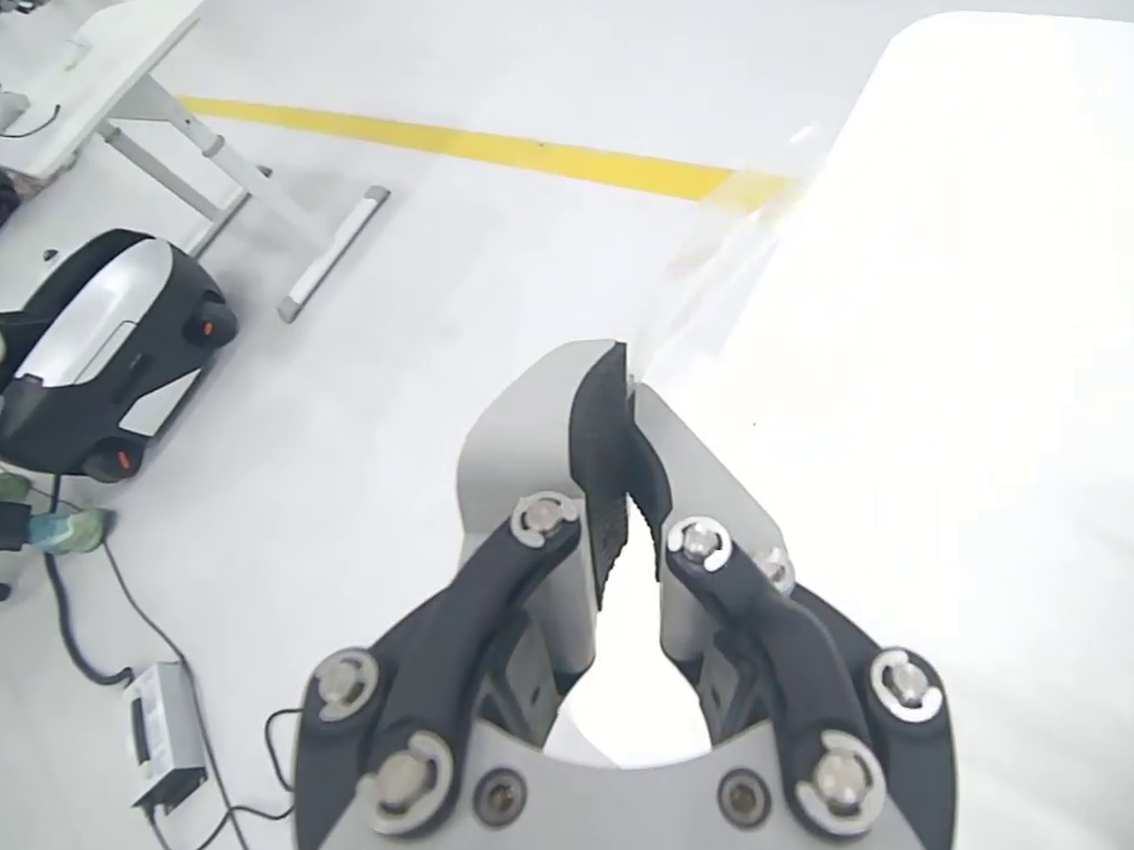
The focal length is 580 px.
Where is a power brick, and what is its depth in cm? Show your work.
Pixel: (163, 735)
Edges: (159, 662), (171, 810)
Span in the image = √((171 - 159)² + (810 - 662)²) = 148 px
Real span ≈ 27.9 cm
Depth = focal length · real span / span in the image = 580 · 27.9 / 148 = 109.3 cm
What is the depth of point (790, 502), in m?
0.33
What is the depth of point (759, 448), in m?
0.35
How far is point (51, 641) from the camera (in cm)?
134.8
